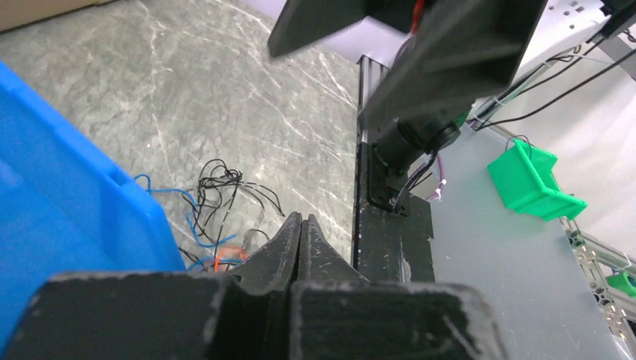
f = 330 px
Q: I want to know the distance between the gripper fingertips and the blue bin at (85, 223).
A: roughly 0.20 meters
